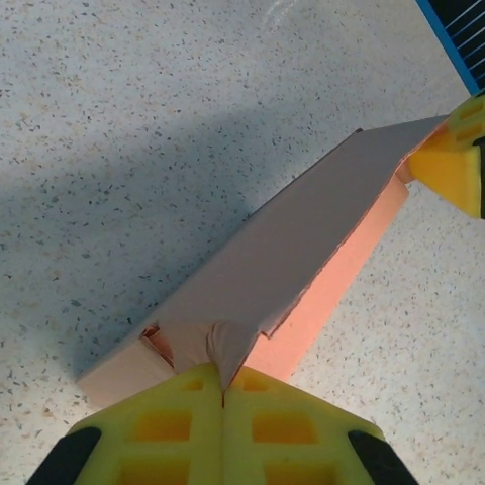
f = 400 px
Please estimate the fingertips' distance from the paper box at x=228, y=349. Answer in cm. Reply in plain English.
The paper box at x=228, y=349 is located 1.3 cm from the end effector's fingertips.
